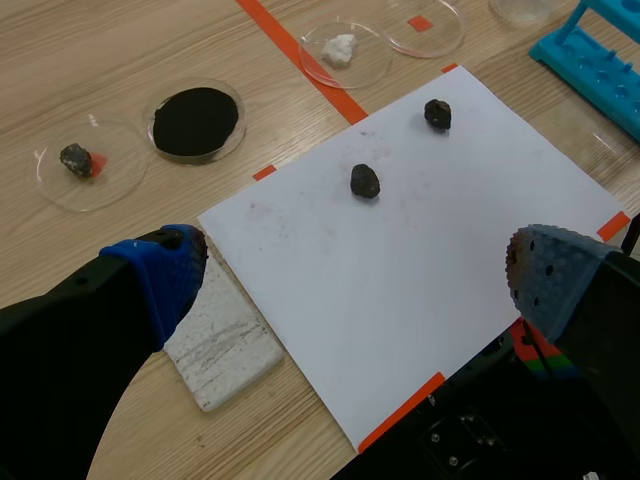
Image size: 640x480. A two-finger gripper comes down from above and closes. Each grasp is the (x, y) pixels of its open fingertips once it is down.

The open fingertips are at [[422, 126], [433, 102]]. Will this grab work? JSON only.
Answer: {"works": true}

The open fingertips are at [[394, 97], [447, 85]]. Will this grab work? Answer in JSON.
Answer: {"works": false, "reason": "misses"}

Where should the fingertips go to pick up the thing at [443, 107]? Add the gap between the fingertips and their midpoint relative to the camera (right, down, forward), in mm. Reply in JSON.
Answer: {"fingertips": [[412, 112], [459, 123]], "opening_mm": 44, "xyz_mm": [103, -119, 360]}

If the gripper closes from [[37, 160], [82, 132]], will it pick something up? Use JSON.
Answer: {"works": false, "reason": "misses"}

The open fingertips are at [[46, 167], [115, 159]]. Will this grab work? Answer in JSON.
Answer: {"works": true}

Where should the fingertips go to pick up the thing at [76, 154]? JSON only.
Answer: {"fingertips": [[59, 179], [103, 150]]}

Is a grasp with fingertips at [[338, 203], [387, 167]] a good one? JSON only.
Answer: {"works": true}

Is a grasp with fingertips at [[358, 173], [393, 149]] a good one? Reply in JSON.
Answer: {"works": false, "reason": "finger_hits_object"}

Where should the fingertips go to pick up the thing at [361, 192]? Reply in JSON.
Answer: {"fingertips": [[337, 185], [389, 184]]}

